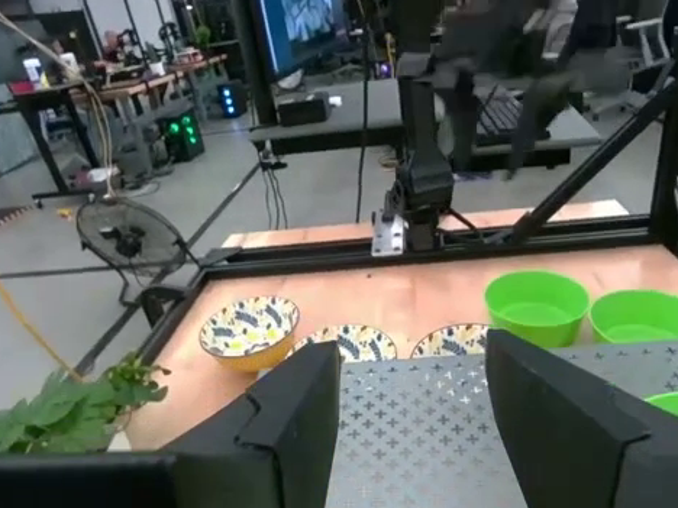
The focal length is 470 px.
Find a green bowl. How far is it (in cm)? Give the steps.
Location: (536, 298)
Endpoints: (489, 286), (580, 322)
Size in pixels = sqrt((580 - 489)**2 + (322 - 286)**2) = 98 px
Physical size ~ 12.1 cm
Distance = focal length * physical size / size in pixels = 470 * 12.1 / 98 = 58.0 cm
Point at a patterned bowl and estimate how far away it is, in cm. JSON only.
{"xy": [247, 333], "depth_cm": 61.9}
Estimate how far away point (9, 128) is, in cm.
448.5
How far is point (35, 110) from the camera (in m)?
3.534
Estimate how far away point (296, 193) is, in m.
3.297
